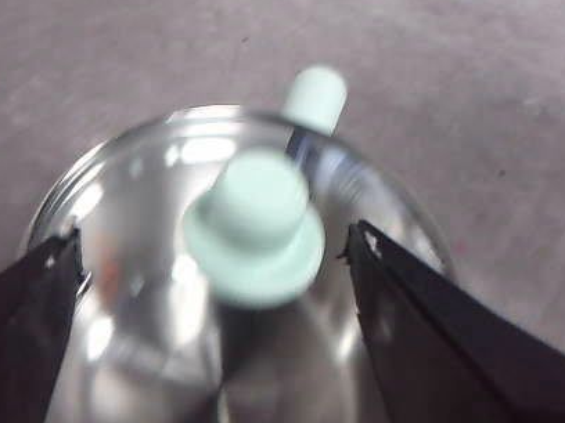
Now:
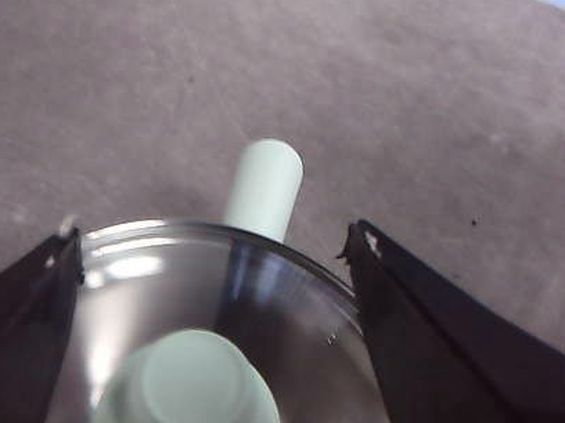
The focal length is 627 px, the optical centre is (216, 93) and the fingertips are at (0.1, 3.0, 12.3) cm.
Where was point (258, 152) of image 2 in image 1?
[308, 76]
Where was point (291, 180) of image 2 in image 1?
[338, 99]
